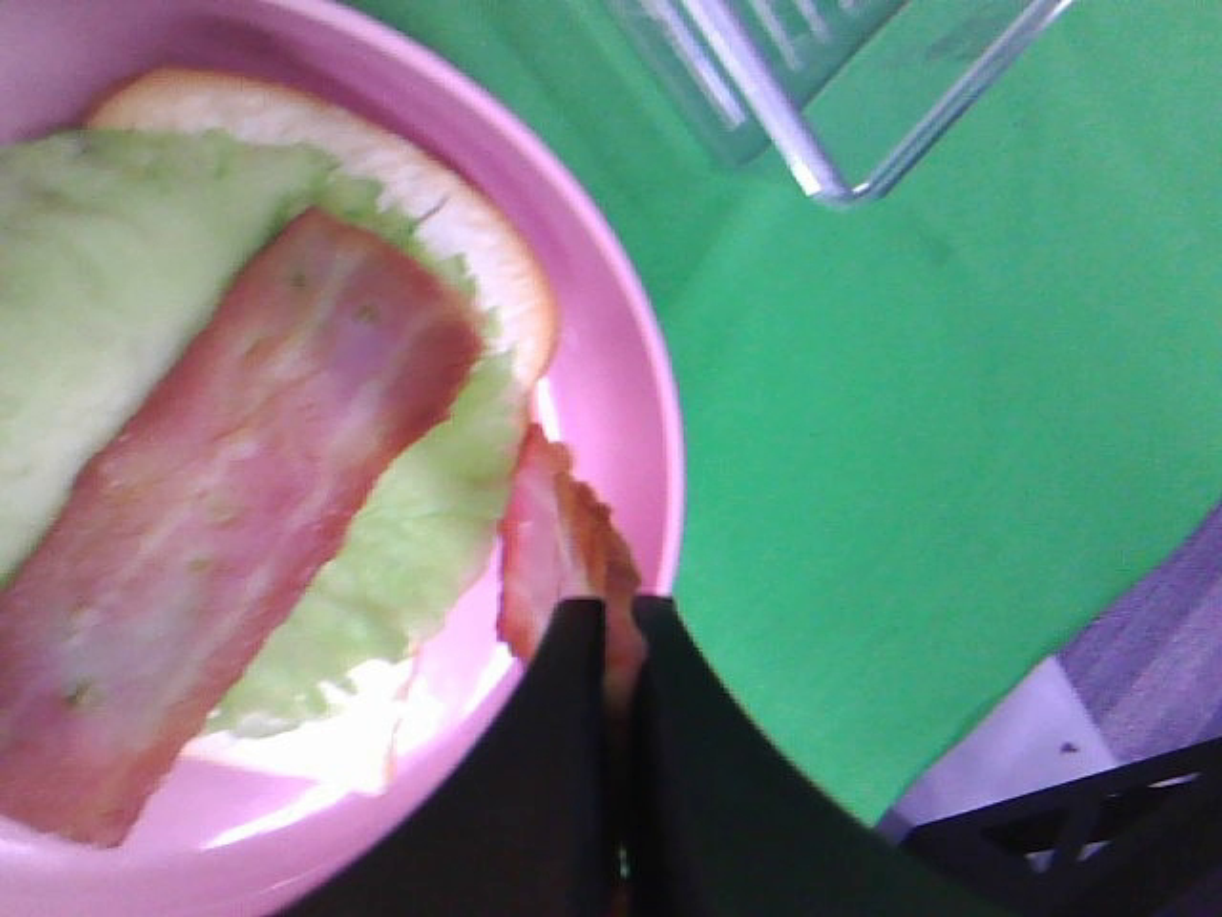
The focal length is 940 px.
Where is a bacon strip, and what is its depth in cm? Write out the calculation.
Position in the image: (188, 539)
Opposite edges: (100, 453), (294, 602)
Apparent size = sqrt((294 - 100)^2 + (602 - 453)^2) = 245 px
Actual size: about 4.3 cm
Depth = focal length * actual size / apparent size = 940 * 4.3 / 245 = 16.5 cm
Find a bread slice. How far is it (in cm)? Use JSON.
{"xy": [184, 100], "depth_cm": 16.3}
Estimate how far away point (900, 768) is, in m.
0.315
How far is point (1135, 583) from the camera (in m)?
0.345
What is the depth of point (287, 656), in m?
0.180
